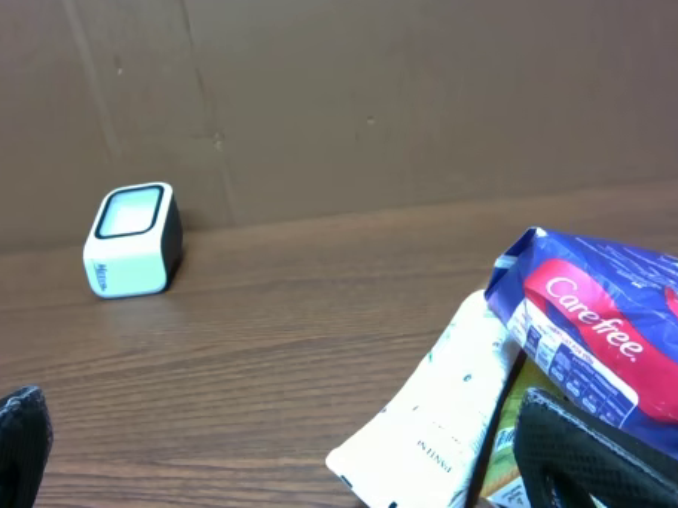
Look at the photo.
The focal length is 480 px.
- The packet at (632, 323): left or right of the hand?
= right
- What's the approach-axis offset to the packet at (632, 323) from the fingertips, in cm?
= 9.9
